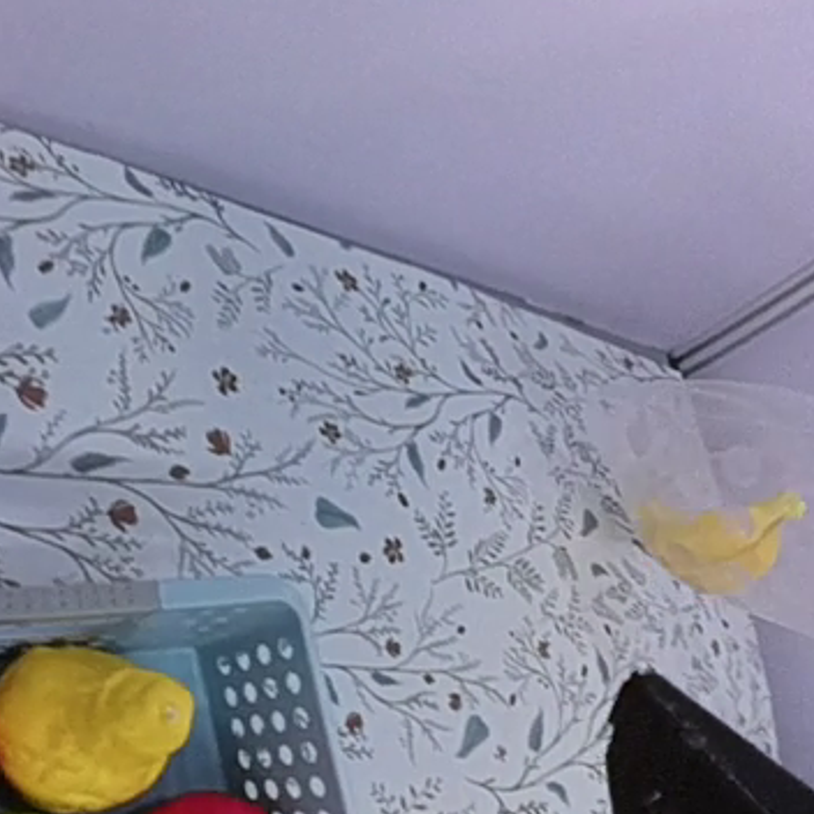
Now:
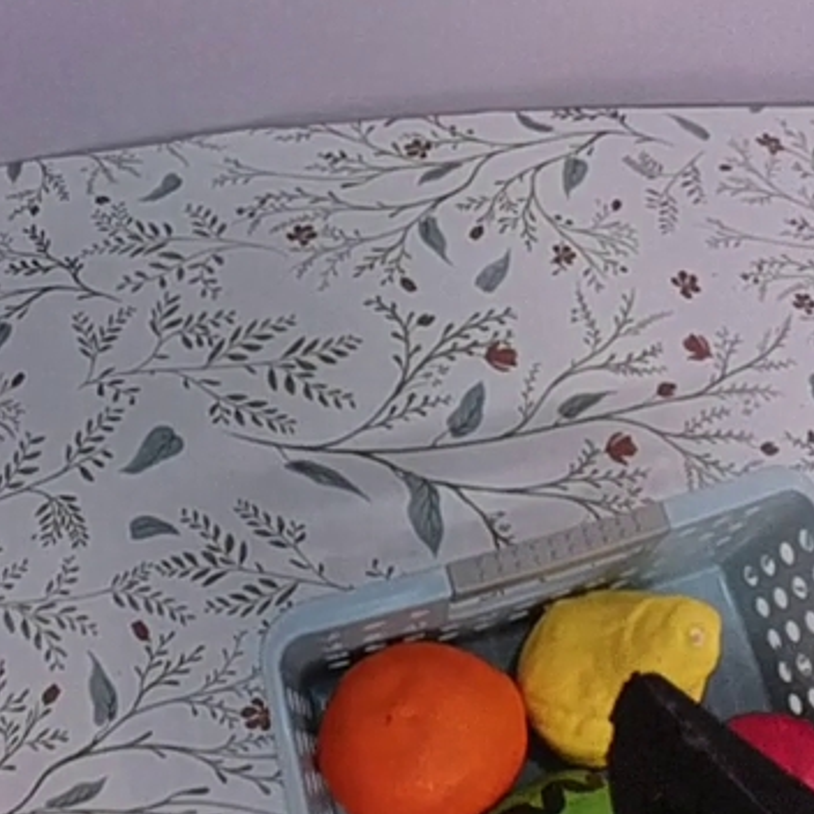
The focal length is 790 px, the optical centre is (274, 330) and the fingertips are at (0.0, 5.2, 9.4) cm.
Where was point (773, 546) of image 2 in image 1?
[251, 645]
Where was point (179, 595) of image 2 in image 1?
out of view
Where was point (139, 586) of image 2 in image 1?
out of view
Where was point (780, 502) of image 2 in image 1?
[266, 609]
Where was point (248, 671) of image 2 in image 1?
out of view
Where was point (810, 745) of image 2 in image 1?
out of view
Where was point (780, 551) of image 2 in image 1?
[257, 651]
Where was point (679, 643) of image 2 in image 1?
[153, 717]
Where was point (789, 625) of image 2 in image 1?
[255, 719]
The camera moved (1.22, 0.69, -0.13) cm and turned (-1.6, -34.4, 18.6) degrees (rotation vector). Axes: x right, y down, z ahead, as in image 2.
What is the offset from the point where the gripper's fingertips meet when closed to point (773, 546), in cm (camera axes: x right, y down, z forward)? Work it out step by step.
Same point in image 1: (251, 645)
Lens distortion: too large to triangulate
Depth ≈ 26.1 cm
Right of the camera ≈ 19.7 cm
Down from the camera ≈ 8.6 cm
From the fingertips = (right, down, depth) - fingertips = (19.7, 8.6, 26.1) - (0.0, 5.2, 9.4) = (19.7, 3.4, 16.7) cm
Between the fingers? no
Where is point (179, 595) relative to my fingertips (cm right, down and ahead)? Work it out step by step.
Same point in image 1: out of view, so can't triangulate
Depth ≈ 33.2 cm
Right of the camera ≈ -4.2 cm
Down from the camera ≈ 11.7 cm
From the fingertips = (right, down, depth) - fingertips = (-4.2, 11.7, 33.2) - (0.0, 5.2, 9.4) = (-4.2, 6.5, 23.8) cm
Between the fingers? no
